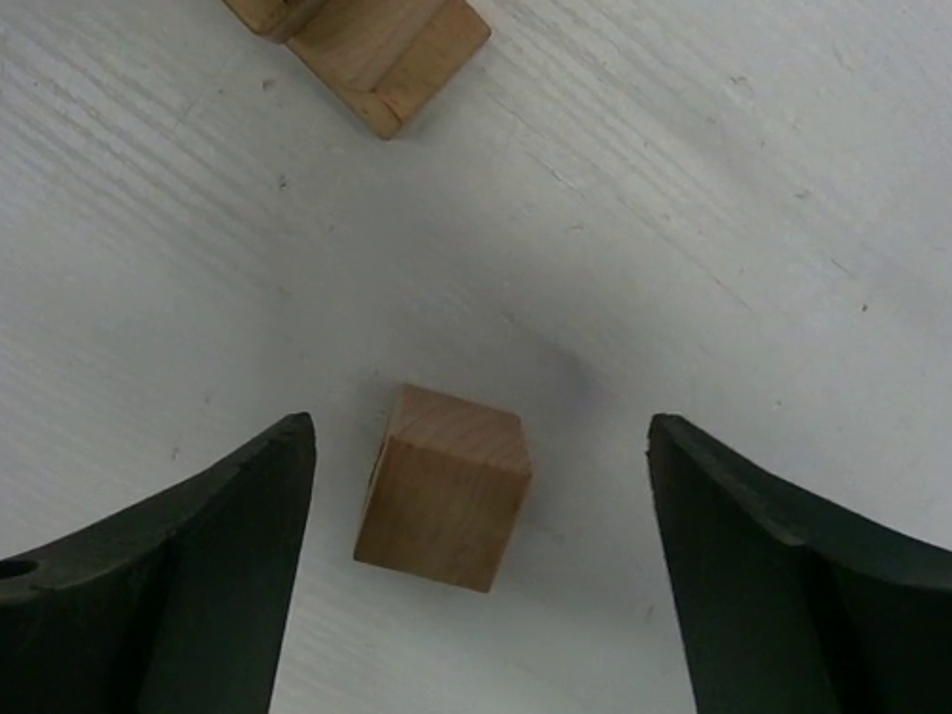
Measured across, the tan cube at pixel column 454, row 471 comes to 2.9 centimeters.
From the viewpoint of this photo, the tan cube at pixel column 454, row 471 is 14.4 centimeters away.
